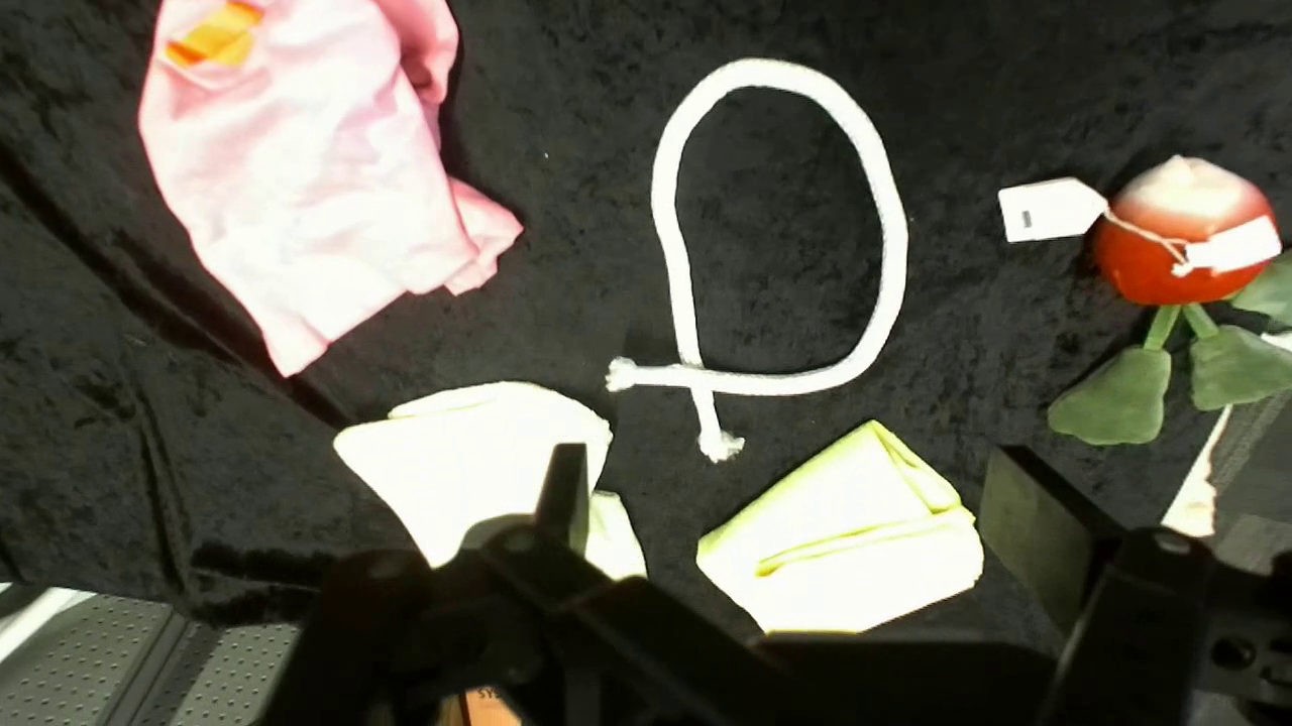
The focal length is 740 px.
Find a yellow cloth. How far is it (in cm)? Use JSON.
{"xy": [837, 555], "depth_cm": 53.1}
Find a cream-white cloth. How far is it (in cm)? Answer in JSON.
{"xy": [474, 454], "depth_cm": 53.6}
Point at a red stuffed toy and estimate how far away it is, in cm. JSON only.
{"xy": [1160, 222], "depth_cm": 37.3}
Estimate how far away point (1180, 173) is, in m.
0.37
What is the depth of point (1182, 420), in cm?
49.1
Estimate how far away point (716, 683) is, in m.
0.08
